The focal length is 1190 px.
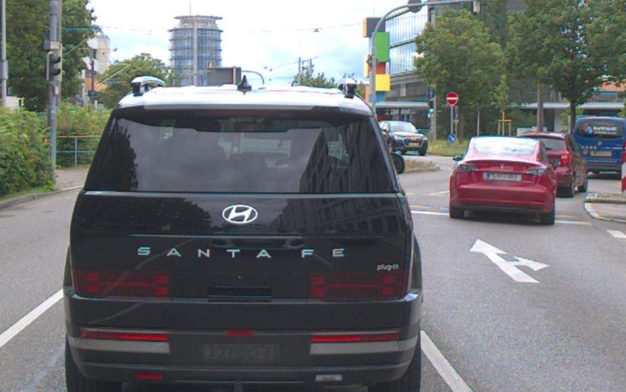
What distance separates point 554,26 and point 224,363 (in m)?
61.3

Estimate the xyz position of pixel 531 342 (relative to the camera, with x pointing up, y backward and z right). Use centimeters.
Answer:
(-99, -861, 155)

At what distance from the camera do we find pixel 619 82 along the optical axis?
68269 millimetres

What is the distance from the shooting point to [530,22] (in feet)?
212

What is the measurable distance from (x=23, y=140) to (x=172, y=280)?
18618 mm

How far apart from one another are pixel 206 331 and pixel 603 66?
202 feet

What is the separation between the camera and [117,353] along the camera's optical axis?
214 inches

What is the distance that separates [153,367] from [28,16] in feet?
175

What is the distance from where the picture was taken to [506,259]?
14.2 meters

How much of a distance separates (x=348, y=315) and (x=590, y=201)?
22088 mm

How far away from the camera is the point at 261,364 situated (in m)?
5.60

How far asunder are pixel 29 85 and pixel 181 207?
7082 cm

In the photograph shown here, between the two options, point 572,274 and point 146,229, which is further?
point 572,274

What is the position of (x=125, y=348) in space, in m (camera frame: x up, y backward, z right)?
(-0.66, -5.40, -0.84)

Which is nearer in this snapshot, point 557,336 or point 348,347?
point 348,347

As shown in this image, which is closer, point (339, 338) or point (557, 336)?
point (339, 338)

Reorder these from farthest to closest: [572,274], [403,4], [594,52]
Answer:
[594,52] → [403,4] → [572,274]

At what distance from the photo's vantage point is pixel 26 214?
2025cm

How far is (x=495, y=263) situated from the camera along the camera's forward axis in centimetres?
1371

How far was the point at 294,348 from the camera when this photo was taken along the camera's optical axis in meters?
5.46

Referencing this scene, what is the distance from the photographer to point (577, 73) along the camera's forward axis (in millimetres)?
66844

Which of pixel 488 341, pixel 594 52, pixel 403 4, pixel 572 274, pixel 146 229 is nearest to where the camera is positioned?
pixel 146 229

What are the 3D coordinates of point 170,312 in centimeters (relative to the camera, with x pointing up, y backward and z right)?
(-50, -538, -64)
